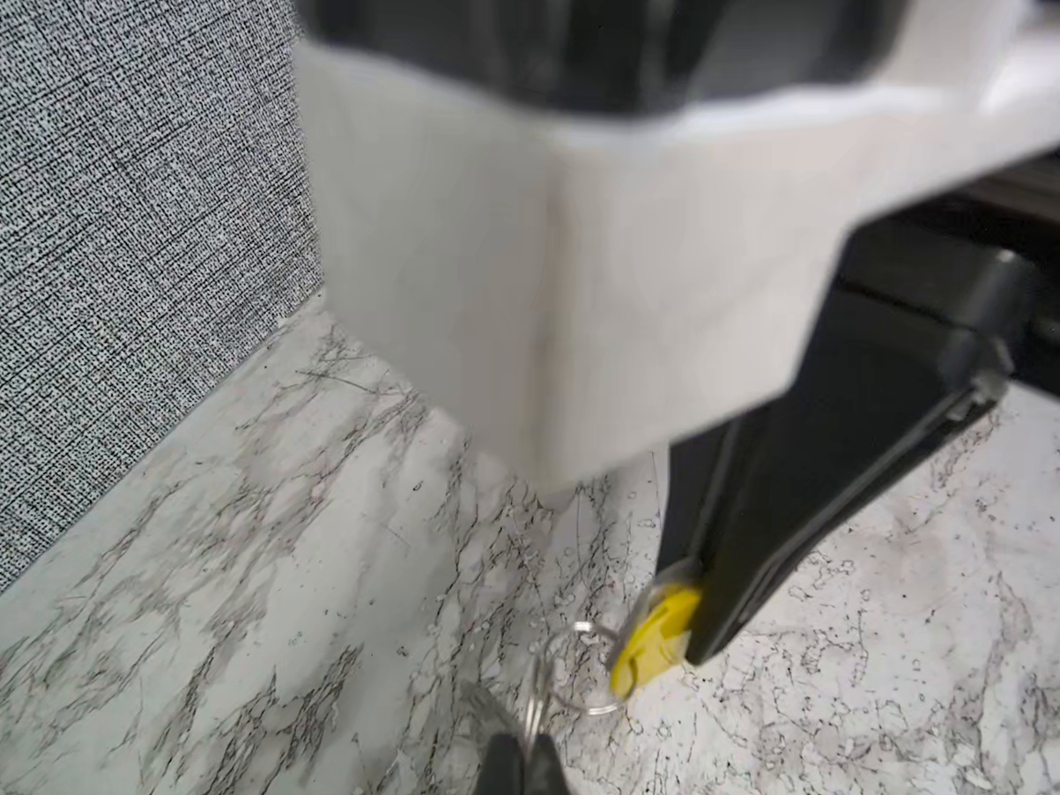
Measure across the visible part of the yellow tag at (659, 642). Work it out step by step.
Actual size: about 2.6 cm
Opposite edges: (615, 696), (700, 594)
Size in the image = sqrt((700 - 615)^2 + (696 - 594)^2) = 133 px
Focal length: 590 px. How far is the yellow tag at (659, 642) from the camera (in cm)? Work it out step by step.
Distance from the camera = focal length * actual size / size in the image = 590 * 2.6 / 133 = 11.5 cm
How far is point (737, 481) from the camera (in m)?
0.109
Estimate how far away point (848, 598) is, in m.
0.305
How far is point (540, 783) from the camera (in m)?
0.080
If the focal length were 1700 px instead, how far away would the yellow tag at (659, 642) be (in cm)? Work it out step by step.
Distance from the camera = focal length * actual size / size in the image = 1700 * 2.6 / 133 = 33.2 cm
